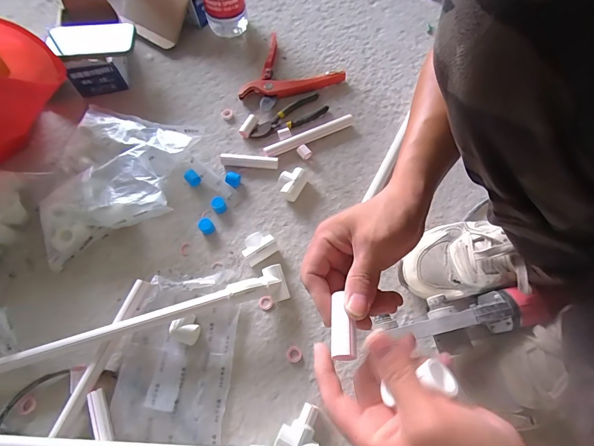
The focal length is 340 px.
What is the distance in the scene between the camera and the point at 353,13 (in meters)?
0.774

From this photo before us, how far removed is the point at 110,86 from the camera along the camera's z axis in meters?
0.681

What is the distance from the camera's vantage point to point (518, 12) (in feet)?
0.504

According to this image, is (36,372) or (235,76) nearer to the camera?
(36,372)

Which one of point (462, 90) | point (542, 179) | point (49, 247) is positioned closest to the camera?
point (462, 90)

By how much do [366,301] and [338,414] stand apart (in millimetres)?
87

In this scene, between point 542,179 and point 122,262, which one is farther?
point 122,262

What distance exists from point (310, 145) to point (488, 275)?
1.185 feet

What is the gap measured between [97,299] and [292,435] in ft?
1.194

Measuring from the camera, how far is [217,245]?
1.855 ft

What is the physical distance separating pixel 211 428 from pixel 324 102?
1.909ft

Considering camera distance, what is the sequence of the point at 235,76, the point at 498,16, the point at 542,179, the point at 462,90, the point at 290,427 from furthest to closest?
the point at 235,76 > the point at 290,427 > the point at 542,179 > the point at 462,90 > the point at 498,16

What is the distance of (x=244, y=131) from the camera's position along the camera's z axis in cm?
62.2

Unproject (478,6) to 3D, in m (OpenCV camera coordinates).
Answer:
(0.090, -0.107, 0.166)

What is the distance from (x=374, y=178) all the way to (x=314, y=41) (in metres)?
0.369

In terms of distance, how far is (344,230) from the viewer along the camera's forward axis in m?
0.298

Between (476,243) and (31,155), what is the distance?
0.799 metres

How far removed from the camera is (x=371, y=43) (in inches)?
28.89

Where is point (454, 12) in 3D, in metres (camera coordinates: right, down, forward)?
(0.085, -0.113, 0.181)

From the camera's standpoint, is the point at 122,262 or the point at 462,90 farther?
the point at 122,262

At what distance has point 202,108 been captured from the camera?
67.2 cm

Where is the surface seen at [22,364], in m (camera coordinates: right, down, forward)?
(-0.377, 0.194, 0.463)

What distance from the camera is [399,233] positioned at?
0.938 ft
